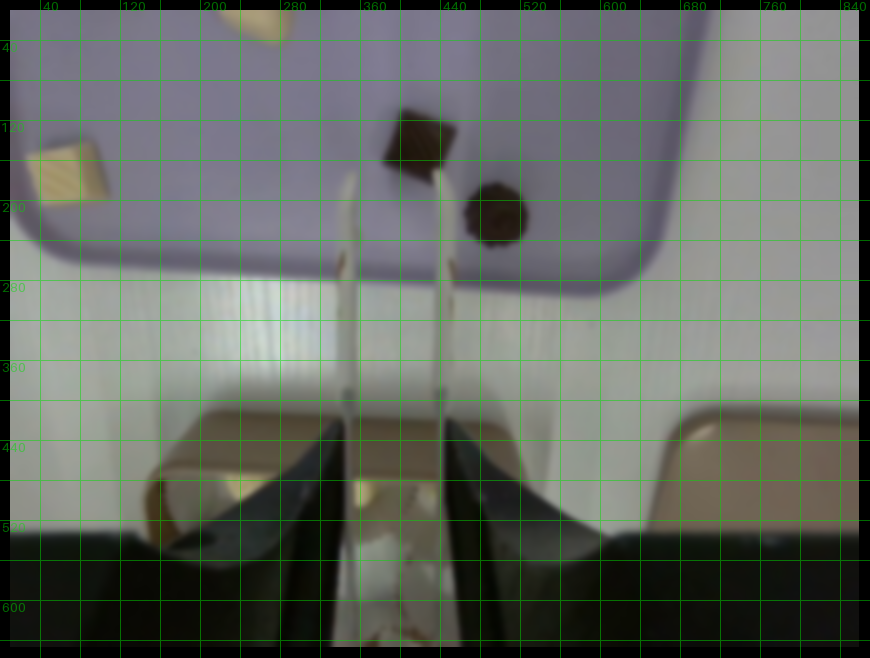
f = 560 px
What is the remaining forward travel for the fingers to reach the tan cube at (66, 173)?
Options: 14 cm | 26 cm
14 cm
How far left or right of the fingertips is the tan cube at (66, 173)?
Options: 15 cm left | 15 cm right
15 cm left
